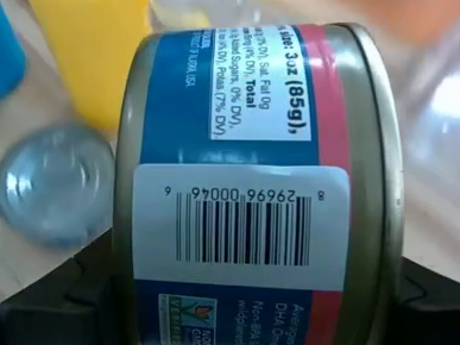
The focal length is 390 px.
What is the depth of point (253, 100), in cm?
6.2
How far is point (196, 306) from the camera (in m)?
0.063
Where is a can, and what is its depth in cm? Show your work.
Position in the image: (259, 201)
Opposite edges: (114, 201), (402, 201)
Span in pixels = 402 − 114 = 288 px
True span ≈ 4.4 cm
Depth = focal length × true span ÷ span in pixels = 390 × 4.4 ÷ 288 = 6.0 cm
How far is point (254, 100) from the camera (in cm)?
6.2
